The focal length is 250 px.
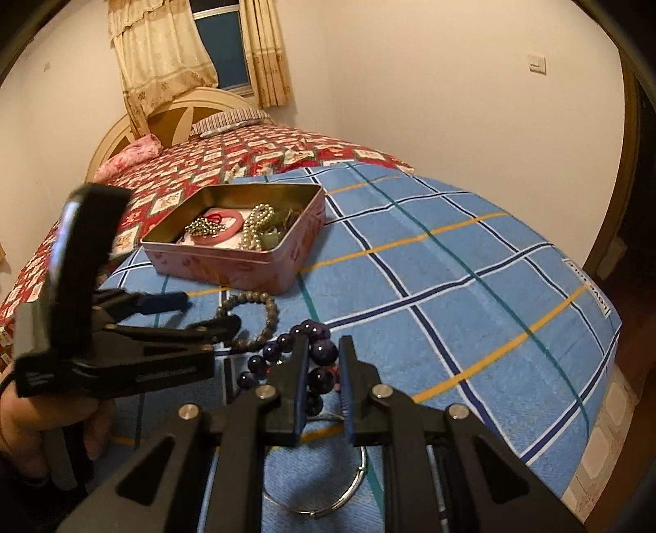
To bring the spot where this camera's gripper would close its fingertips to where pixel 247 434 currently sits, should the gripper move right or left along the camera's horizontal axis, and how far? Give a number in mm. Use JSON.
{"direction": "left", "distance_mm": 21}

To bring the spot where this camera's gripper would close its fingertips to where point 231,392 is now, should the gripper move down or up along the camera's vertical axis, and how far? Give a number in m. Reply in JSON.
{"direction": "down", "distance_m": 0.042}

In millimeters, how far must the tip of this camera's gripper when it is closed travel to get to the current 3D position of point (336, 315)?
72

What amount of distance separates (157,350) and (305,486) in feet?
0.362

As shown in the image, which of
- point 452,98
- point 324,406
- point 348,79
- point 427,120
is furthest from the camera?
point 348,79

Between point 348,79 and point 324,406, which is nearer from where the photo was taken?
point 324,406

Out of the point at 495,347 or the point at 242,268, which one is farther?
the point at 242,268

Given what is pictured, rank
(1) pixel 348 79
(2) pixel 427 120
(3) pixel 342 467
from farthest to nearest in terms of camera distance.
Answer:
(1) pixel 348 79
(2) pixel 427 120
(3) pixel 342 467

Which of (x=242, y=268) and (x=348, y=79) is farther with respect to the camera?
(x=348, y=79)

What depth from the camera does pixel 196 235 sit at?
0.298 m

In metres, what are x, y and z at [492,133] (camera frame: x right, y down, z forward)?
(0.825, -0.696, 0.835)

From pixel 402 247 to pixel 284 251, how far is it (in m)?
0.124

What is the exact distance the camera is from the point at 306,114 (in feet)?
6.765

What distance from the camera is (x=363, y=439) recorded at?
0.064 m

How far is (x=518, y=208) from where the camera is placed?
0.886 meters

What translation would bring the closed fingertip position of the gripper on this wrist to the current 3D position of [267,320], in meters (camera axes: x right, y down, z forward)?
(-0.044, -0.004, 0.071)

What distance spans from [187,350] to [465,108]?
144.8cm

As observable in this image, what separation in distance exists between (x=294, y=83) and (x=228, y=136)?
1085 mm

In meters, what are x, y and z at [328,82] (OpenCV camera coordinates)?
(0.086, -1.920, 1.890)

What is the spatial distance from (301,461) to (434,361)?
0.361 feet

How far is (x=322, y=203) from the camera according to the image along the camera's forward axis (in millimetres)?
292

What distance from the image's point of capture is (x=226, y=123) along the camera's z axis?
1548 mm

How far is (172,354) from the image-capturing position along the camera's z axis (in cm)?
11.1

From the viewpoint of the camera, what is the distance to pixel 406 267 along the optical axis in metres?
0.231

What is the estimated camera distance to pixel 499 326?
6.33 inches

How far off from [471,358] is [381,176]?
1.072 feet

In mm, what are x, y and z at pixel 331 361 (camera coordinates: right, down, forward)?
(5, 39, 116)
